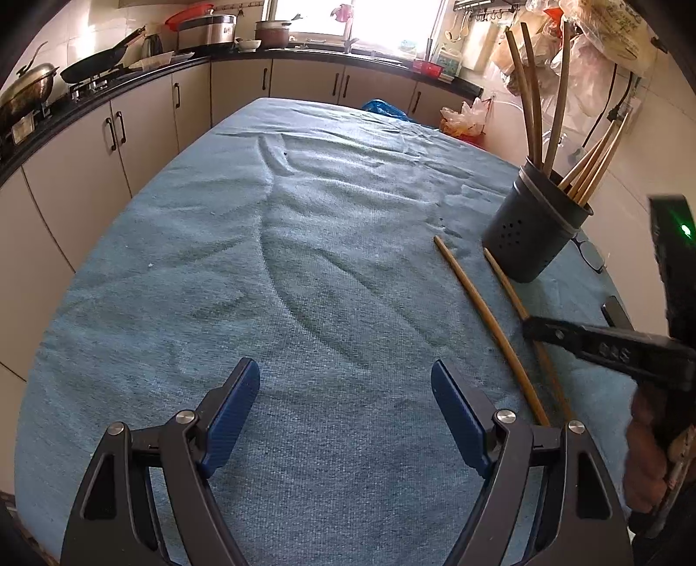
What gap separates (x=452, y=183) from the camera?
31.3cm

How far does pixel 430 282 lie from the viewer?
0.193 meters

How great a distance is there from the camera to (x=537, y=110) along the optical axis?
131mm

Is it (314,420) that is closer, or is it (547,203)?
(314,420)

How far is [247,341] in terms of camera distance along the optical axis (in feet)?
0.453

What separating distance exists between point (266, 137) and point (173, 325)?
27.2 cm

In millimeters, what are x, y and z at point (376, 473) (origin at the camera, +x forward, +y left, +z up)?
(109, -15, -90)

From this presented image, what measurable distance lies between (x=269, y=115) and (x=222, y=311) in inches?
14.35

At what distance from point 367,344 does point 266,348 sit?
0.057 metres

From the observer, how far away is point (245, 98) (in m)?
1.089

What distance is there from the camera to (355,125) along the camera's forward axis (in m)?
0.380

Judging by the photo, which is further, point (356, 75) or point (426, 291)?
point (356, 75)

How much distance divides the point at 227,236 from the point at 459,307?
0.178m

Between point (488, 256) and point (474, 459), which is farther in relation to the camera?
point (488, 256)

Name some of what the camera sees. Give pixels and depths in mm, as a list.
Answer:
- table (304, 218): 208 mm
- dark perforated utensil holder (534, 226): 180 mm

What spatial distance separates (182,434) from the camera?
2.39 inches

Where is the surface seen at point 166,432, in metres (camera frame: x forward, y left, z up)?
(0.060, 0.055, -0.043)

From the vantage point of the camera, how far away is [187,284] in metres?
0.149
